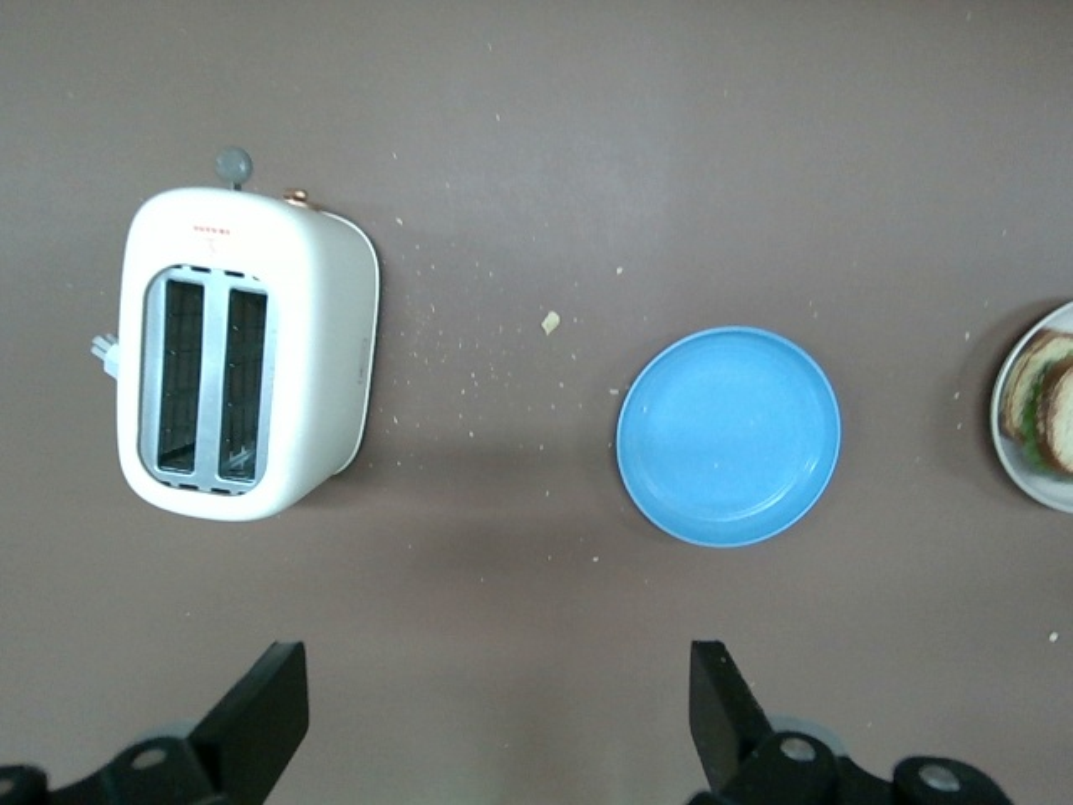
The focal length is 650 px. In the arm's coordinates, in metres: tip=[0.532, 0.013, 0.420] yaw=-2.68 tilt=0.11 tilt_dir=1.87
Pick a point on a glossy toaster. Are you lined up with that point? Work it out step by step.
Glossy toaster: at (245, 373)
Where the gripper would land: (539, 382)
Offset right in the picture ≈ -0.205 m
Offset up in the picture ≈ 0.032 m
Picture right, in the arm's axes = (cos(yaw), sin(yaw)) = (cos(-2.68), sin(-2.68)) = (-0.895, -0.445)
Picture up, in the arm's axes = (-sin(yaw), cos(yaw)) = (0.445, -0.895)
Move = offset right * picture right + offset up * picture up = -0.205 * (-0.895, -0.445) + 0.032 * (0.445, -0.895) = (0.198, 0.063) m
Target = tip + move = (0.532, 0.013) + (0.198, 0.063) = (0.730, 0.076) m
Distance to move = sqrt(0.198^2 + 0.063^2) = 0.208 m
Lined up (within 0.02 m)? 0.208 >= 0.02, so no
